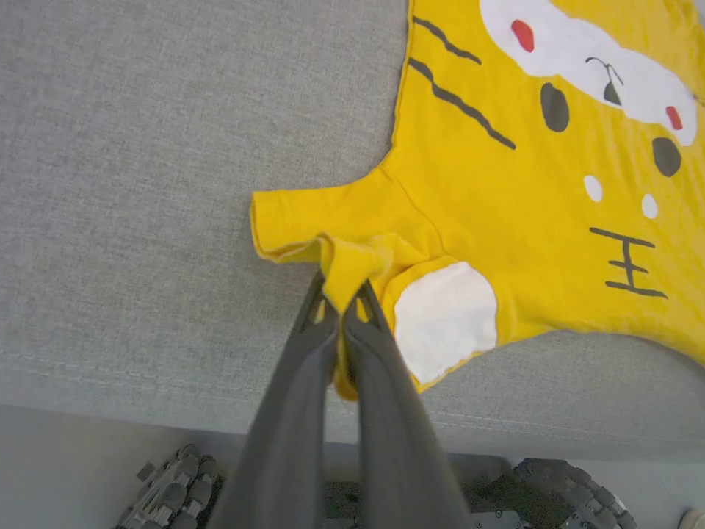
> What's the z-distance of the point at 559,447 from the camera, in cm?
~24.7 cm
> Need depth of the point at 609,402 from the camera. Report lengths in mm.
~249 mm
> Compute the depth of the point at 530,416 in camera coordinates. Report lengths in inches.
~9.0 in
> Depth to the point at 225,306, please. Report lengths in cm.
~16.6 cm
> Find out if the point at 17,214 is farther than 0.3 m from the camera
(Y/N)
N
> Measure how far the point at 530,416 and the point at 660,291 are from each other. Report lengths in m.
~0.122 m
